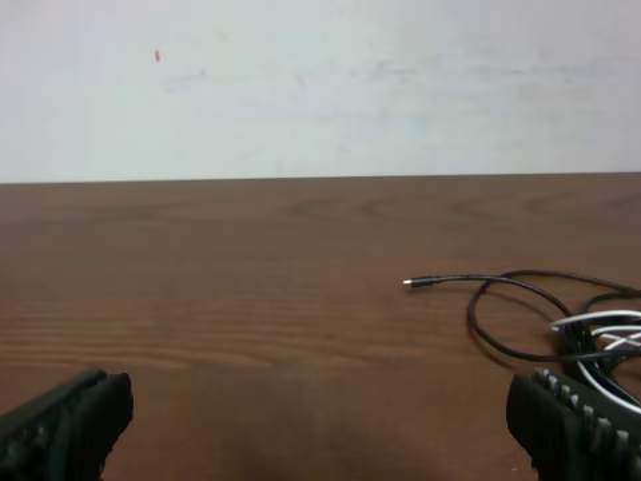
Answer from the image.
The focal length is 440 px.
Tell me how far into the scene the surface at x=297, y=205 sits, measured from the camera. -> 21.5 inches.
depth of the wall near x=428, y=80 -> 21.6 inches.
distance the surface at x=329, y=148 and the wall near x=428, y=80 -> 6.0 inches.
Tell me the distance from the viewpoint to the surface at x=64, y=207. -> 21.8 inches.
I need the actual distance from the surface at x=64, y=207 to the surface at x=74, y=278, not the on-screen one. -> 7.0 inches.
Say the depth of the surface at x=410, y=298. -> 15.1 inches.
